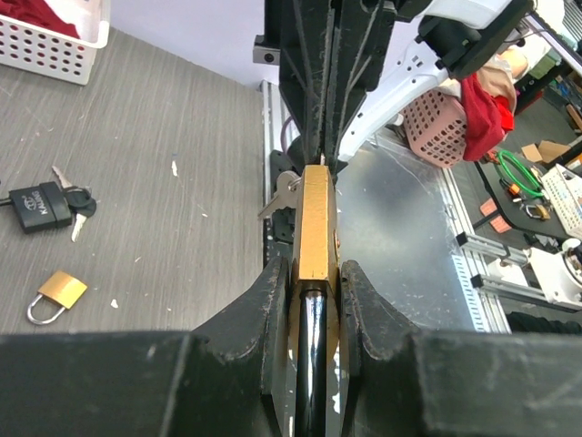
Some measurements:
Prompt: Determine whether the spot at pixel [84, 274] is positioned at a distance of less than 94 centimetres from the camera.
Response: Yep

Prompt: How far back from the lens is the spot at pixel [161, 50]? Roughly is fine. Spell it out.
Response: Seventy-six centimetres

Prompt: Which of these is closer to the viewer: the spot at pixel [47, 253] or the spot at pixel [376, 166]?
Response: The spot at pixel [47, 253]

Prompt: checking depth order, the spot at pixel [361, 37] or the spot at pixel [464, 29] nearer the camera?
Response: The spot at pixel [361, 37]

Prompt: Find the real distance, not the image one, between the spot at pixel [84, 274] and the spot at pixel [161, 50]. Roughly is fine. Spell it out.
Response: Forty-eight centimetres

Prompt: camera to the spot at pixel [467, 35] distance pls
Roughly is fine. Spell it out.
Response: Forty-eight centimetres

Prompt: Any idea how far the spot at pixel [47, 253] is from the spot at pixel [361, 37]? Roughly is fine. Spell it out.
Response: Forty-four centimetres

